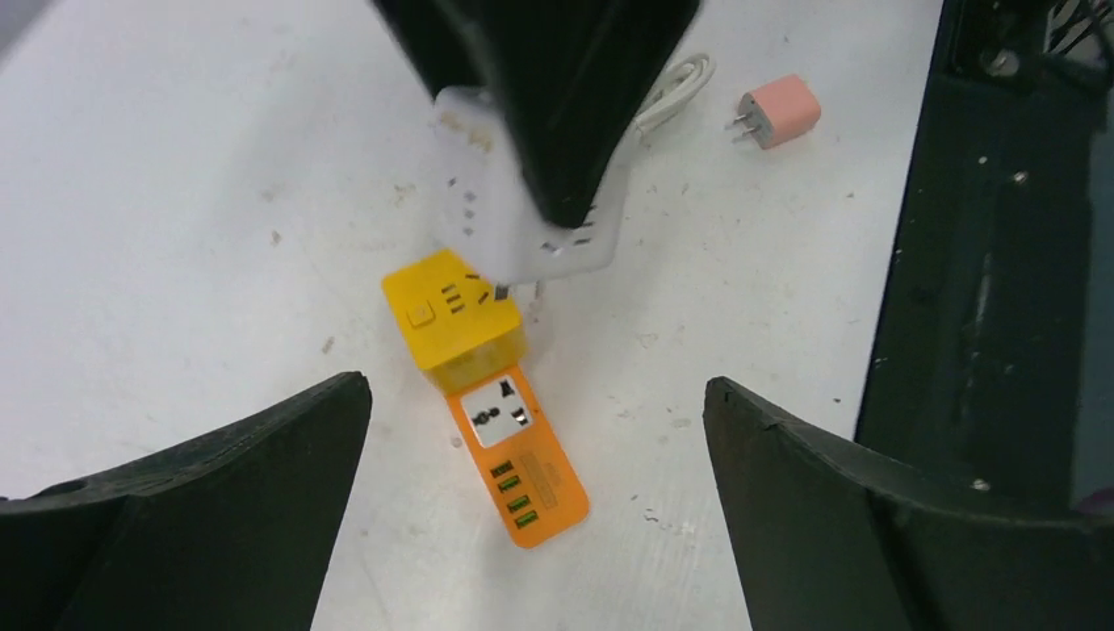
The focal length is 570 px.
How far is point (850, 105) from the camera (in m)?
0.449
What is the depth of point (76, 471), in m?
0.353
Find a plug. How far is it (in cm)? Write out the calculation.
Position in the image: (779, 108)
Edge pixels: (761, 87), (786, 141)
Apparent size = sqrt((786 - 761)^2 + (141 - 87)^2) = 60 px
Physical size ≈ 4.4 cm
Distance from the camera = focal length * physical size / apparent size = 570 * 4.4 / 60 = 41.8 cm
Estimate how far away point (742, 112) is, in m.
0.437
